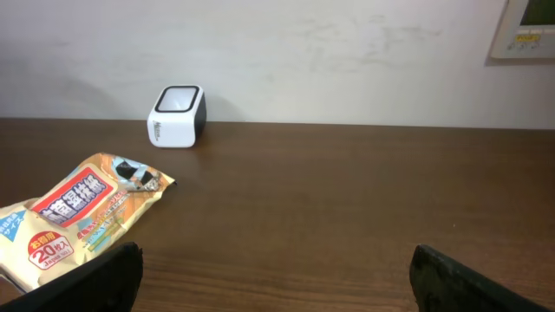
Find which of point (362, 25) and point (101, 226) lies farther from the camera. Point (362, 25).
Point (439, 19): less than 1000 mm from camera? Yes.
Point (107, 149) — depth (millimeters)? 540 mm.
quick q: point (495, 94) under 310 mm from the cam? No.
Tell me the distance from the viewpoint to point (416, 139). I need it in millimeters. 543 mm.
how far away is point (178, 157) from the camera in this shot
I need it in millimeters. 506 mm.
